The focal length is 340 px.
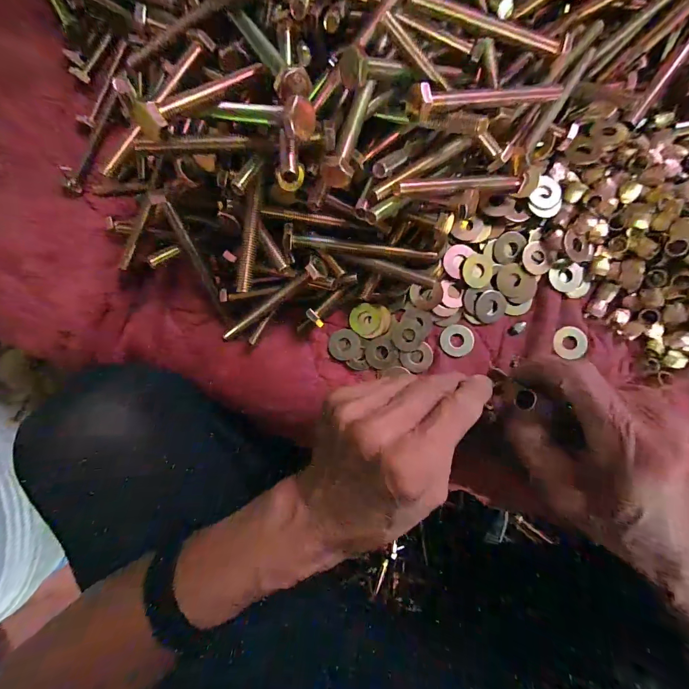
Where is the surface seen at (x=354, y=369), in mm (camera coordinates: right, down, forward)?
(8, 19, 270)

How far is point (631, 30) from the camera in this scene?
238mm

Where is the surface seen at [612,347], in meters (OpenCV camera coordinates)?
(0.199, 0.002, 0.254)

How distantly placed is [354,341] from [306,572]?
15.5 centimetres

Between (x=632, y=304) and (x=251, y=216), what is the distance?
27.3 centimetres

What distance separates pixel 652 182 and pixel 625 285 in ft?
0.24

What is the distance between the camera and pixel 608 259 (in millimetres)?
252

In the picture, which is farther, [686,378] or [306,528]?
[686,378]

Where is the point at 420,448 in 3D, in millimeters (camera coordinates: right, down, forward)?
(38, 51, 168)

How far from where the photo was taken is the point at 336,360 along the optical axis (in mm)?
271

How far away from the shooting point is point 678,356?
0.808 feet

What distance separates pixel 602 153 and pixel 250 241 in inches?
10.08

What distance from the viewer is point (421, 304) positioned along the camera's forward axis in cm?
26.1

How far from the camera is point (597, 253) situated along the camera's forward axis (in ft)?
0.83

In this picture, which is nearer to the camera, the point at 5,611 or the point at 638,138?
the point at 638,138

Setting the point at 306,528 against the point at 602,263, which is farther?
the point at 602,263

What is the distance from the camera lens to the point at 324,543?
0.20 meters

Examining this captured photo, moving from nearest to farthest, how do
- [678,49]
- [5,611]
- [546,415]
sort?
[546,415] < [678,49] < [5,611]

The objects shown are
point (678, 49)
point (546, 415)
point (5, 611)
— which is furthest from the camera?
point (5, 611)

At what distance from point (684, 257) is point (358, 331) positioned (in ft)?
0.74

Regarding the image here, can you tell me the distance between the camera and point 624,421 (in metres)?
0.16

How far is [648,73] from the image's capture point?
0.807 ft
